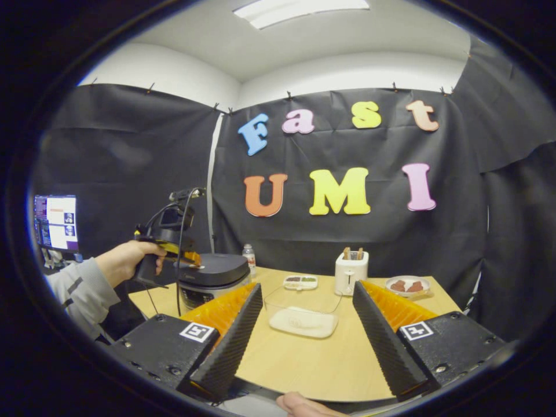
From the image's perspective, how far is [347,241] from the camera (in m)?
0.96

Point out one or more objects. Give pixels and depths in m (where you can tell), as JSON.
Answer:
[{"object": "rice cooker", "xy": [213, 277], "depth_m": 0.445}, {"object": "wooden table", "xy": [307, 359]}]

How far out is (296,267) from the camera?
106.6 cm

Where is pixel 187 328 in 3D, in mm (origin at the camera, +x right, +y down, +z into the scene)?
(-50, 69, 68)

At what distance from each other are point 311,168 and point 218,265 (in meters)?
0.84

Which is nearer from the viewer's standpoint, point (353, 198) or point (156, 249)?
point (156, 249)

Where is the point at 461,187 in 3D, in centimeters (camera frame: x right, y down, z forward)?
(101.5, -14.5, 64.7)

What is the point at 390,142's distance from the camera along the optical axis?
89.9cm

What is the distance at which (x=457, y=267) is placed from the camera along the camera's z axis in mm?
618

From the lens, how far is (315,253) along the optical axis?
3.383 feet

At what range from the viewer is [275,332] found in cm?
40.2

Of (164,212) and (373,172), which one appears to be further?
(373,172)

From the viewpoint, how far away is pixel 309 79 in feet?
5.14

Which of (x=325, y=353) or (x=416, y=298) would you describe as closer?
(x=325, y=353)

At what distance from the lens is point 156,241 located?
0.32m

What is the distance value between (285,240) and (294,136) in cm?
77.4

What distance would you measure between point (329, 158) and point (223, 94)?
6.166 ft

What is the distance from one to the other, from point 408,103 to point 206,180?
160.0 centimetres
